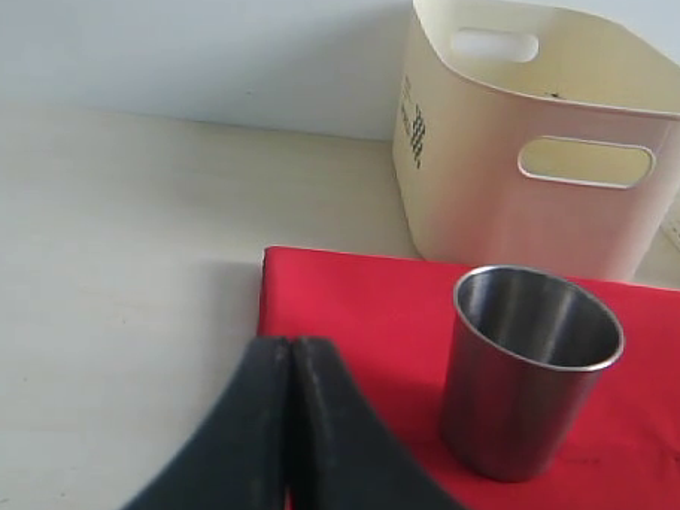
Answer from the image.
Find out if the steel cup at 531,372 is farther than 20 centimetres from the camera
yes
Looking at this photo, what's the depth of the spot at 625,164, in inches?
roughly 19.8 inches
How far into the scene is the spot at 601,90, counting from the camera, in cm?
roughly 61.3 centimetres
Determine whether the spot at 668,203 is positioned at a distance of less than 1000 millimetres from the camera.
yes
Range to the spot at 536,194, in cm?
roughly 46.8 centimetres
